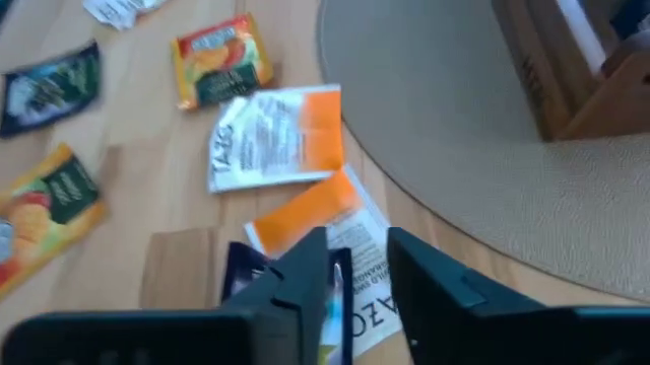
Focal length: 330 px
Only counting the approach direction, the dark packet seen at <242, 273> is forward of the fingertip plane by 4 centimeters.
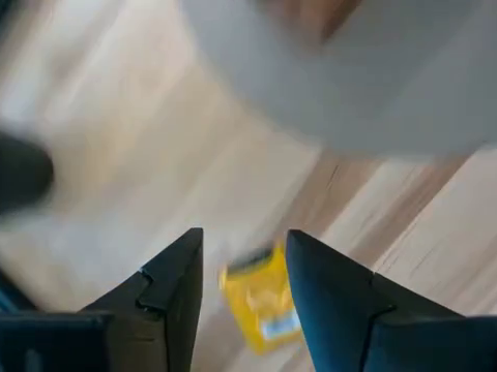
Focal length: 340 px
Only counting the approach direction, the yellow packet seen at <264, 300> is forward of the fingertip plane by 13 centimeters.
